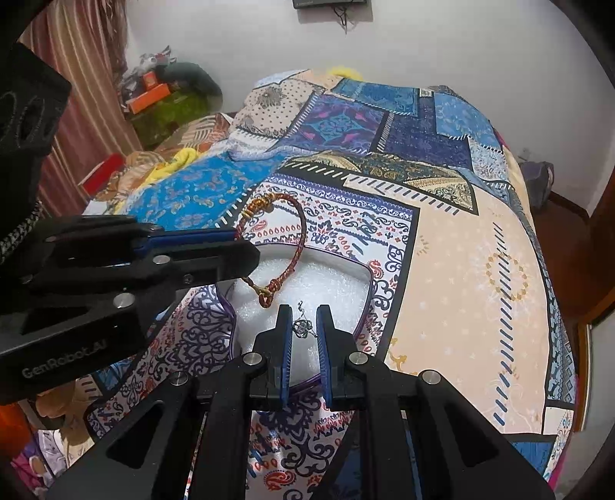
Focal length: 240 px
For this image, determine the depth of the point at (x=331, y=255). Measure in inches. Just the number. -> 6.2
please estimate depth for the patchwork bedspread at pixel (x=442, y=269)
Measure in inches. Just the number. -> 6.9
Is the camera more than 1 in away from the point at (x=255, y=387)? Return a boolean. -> true
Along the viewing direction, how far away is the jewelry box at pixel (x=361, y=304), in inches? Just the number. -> 5.3
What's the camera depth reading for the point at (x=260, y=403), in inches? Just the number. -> 2.6
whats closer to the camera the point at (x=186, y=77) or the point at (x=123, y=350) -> point at (x=123, y=350)
